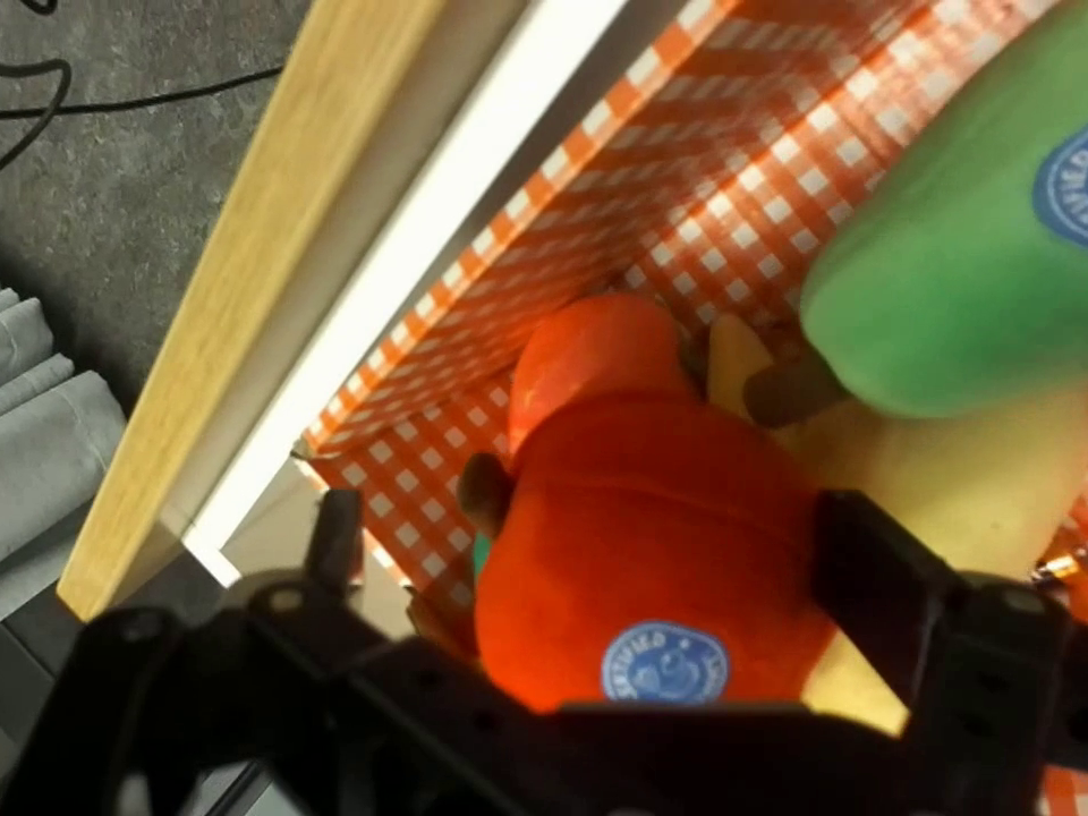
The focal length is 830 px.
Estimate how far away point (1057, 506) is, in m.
0.16
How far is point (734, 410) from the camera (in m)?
0.18
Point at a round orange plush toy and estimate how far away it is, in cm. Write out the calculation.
Pixel: (643, 598)
Opposite edges: (509, 504), (814, 493)
Span in pixels = sqrt((814 - 509)^2 + (504 - 493)^2) = 305 px
Real span ≈ 5.7 cm
Depth = focal length * real span / span in pixels = 830 * 5.7 / 305 = 15.5 cm
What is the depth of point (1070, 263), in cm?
12.0
